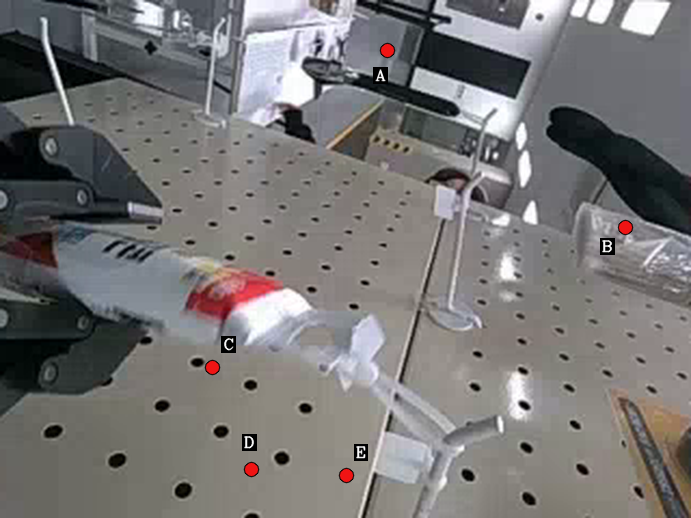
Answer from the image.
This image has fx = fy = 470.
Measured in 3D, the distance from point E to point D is 4.0 cm.
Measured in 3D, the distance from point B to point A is 261.7 cm.
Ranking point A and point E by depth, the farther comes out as point A.
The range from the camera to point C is 23.1 cm.
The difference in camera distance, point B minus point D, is 5.1 cm.
